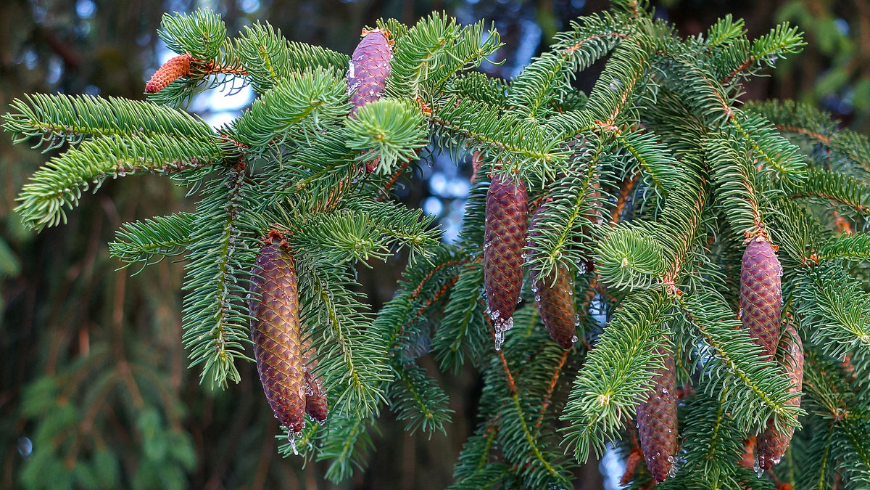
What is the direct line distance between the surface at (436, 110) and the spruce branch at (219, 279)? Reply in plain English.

Just about 163 millimetres.

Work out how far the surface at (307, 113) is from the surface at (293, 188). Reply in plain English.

About 62 millimetres apart.

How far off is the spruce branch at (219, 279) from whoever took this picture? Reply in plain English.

The depth is 524 millimetres.

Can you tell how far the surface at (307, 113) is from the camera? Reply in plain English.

Close to 488 millimetres.

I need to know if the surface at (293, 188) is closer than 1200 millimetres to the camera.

yes

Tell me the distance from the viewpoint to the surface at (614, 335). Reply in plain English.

The camera is 538 millimetres from the surface at (614, 335).

